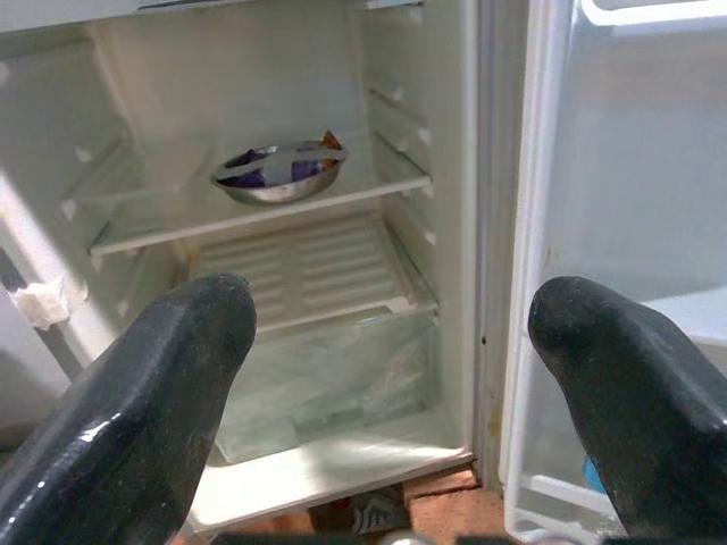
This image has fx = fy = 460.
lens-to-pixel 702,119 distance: 31.0 cm.
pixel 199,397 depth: 7.5 cm.
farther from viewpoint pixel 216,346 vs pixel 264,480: Pixel 264,480.
